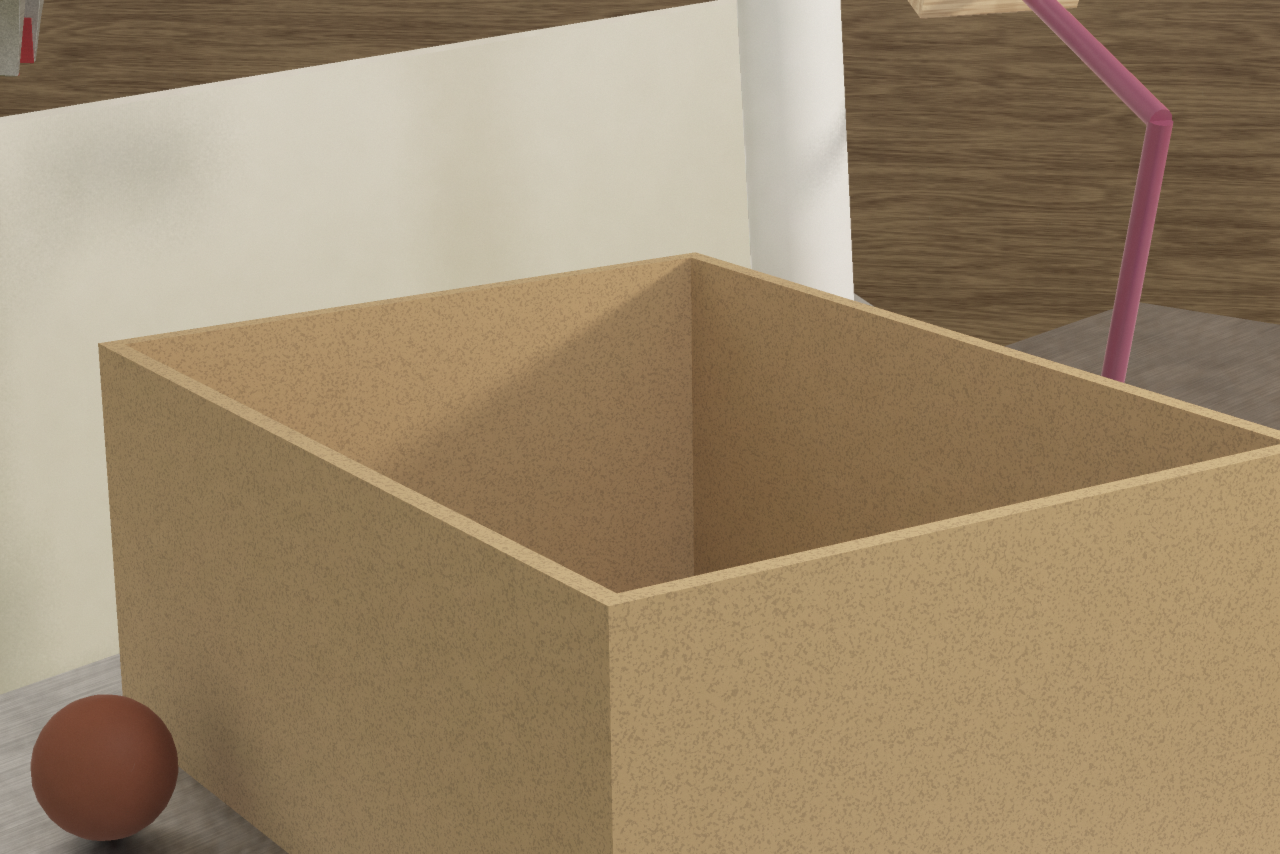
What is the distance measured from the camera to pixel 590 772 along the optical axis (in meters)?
0.855

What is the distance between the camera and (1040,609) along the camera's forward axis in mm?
927

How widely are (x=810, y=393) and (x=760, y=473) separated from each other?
0.199 feet

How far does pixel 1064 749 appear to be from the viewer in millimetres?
948

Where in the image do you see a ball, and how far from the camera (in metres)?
[104, 767], 1.053 metres

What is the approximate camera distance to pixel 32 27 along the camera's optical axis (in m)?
1.645

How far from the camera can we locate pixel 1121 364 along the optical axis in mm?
1336

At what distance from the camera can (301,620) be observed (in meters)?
1.023

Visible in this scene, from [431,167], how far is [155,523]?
750mm

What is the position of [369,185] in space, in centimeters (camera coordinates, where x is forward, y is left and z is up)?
(180.8, 17.7, 15.8)

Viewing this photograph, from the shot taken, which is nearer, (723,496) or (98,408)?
(723,496)

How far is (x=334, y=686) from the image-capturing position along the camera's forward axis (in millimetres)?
1007

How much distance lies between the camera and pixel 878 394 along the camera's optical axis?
1.190m

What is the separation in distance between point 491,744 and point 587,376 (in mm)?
394

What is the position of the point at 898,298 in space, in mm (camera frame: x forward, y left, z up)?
(3582, -334, 166)

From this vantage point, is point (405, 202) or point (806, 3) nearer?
point (806, 3)

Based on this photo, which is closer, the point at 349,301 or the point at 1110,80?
the point at 1110,80

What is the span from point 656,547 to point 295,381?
21.6cm
